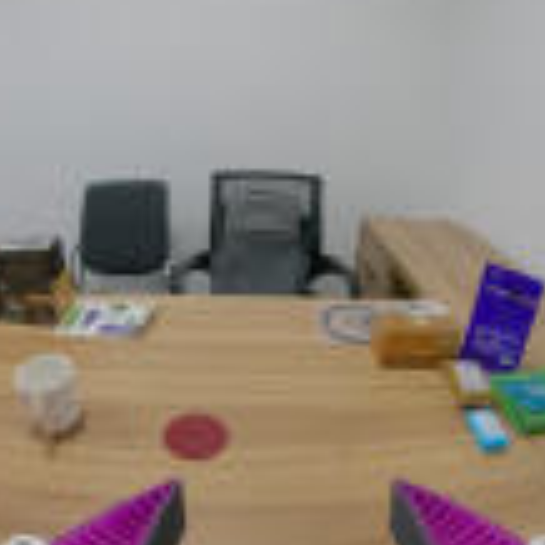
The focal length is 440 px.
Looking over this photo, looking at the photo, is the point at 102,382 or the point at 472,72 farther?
the point at 472,72

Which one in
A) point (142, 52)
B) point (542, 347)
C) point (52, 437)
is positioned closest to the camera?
point (52, 437)

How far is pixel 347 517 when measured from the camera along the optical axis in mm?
446

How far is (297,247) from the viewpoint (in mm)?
1548

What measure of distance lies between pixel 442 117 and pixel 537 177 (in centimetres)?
78.4

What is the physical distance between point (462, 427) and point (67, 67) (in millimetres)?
2039

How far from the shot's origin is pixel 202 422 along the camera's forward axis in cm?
59.2

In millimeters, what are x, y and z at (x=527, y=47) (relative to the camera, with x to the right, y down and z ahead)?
(866, -822, 1178)

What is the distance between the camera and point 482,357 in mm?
740

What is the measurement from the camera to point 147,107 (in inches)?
71.03

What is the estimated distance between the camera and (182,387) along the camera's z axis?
26.26 inches

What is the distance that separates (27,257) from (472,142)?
166.6 centimetres

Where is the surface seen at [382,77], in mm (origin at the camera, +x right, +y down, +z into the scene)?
(485, -902, 1812)

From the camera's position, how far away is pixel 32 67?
5.448 feet

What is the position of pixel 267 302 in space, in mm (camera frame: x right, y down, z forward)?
(-11, 65, 965)

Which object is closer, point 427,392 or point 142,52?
point 427,392

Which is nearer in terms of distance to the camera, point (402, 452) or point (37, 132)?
point (402, 452)

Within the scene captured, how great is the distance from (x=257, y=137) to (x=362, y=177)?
51.6 centimetres

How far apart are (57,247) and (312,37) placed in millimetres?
1482

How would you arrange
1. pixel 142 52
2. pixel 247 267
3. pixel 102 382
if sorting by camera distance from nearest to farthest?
1. pixel 102 382
2. pixel 247 267
3. pixel 142 52

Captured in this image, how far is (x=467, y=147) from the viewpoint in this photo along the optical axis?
1.697 meters

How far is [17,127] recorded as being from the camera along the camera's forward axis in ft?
5.778

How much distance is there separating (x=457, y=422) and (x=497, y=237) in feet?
3.626
